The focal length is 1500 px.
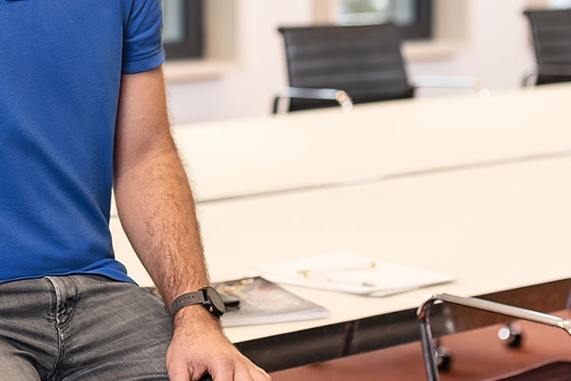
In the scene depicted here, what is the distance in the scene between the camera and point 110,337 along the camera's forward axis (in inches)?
72.2

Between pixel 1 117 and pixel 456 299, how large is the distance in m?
0.72

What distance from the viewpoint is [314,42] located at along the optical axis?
4809 mm

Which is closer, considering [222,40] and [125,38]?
[125,38]

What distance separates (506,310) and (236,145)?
1.66 meters

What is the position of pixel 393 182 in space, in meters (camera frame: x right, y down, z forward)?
(0.23, -0.02, 3.22)

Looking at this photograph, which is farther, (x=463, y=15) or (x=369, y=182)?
(x=463, y=15)

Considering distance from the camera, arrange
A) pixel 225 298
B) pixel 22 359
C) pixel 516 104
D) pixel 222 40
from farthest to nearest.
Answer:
pixel 222 40 > pixel 516 104 > pixel 225 298 > pixel 22 359

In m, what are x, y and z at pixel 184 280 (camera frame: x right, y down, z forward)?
(-0.13, 0.12, 1.95)

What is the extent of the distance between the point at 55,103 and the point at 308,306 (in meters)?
0.50

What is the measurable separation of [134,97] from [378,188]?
3.94ft

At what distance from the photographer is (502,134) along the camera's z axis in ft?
12.6

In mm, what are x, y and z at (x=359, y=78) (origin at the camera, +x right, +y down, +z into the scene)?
(242, -364, 4873)

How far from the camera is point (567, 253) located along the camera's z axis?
2.52 m

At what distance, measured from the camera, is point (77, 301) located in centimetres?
185

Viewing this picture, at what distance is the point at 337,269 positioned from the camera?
2368 mm

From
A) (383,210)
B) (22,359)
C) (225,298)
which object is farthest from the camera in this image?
(383,210)

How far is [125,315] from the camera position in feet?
6.15

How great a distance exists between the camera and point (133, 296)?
1.93 meters

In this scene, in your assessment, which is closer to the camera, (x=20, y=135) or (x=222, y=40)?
(x=20, y=135)

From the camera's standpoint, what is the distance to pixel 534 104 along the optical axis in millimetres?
4378

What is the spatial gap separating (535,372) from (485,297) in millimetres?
357

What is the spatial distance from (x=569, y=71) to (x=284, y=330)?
3576 millimetres
